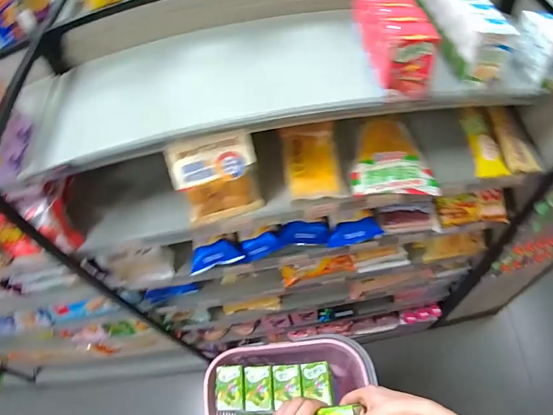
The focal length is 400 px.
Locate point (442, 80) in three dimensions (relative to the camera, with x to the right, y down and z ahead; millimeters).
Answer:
(246, -199, 554)

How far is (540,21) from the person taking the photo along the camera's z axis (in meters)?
0.472

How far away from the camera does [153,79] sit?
0.612 meters

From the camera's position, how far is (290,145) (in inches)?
26.59

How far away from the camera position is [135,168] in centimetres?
79.1

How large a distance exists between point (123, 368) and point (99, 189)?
1071mm

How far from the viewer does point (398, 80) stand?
0.506m

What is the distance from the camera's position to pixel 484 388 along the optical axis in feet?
4.932

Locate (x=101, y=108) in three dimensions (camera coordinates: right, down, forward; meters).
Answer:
(-0.293, -0.166, 0.609)

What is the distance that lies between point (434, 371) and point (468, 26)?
1.417 m

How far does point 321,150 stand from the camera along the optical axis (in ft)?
2.193

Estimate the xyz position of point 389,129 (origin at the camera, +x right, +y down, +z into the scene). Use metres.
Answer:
(0.208, -0.148, 0.721)

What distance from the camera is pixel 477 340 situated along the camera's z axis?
159.9 cm

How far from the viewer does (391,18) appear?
47.9 centimetres
